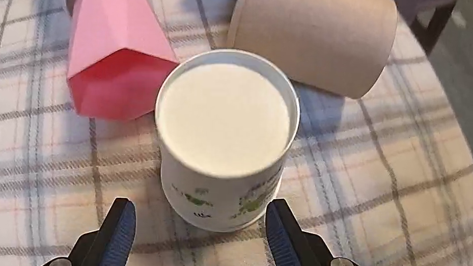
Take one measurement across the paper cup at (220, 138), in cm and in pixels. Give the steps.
Real size ≈ 4.9 cm
Edges: (154, 117), (285, 160)
Size in pixels = √((285 − 154)² + (160 − 117)²) = 138 px
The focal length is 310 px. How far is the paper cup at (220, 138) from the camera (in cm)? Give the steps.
Distance = focal length × real size ÷ size in pixels = 310 × 4.9 ÷ 138 = 11.0 cm
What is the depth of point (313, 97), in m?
0.205
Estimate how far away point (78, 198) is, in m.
0.182
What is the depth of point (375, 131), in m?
0.193
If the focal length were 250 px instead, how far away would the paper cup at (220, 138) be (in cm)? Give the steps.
Distance = focal length × real size ÷ size in pixels = 250 × 4.9 ÷ 138 = 8.9 cm
